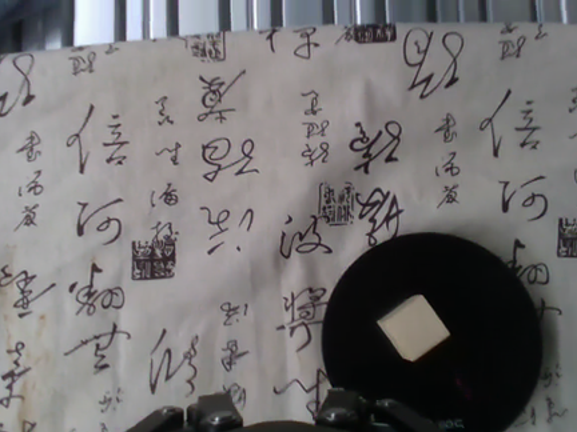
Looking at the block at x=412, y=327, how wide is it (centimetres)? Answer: Close to 3.3 centimetres.
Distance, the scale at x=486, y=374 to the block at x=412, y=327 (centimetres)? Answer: My estimate is 7.1 centimetres.
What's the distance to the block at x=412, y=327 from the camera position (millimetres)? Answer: About 383 millimetres.
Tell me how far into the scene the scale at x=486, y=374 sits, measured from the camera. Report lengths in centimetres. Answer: Looks like 40.8 centimetres.
